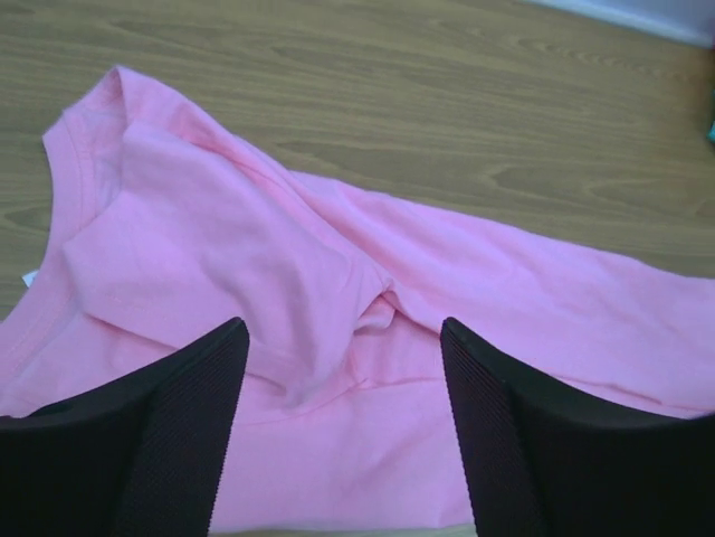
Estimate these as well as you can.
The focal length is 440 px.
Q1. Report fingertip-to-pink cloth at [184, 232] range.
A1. 18.1 cm.

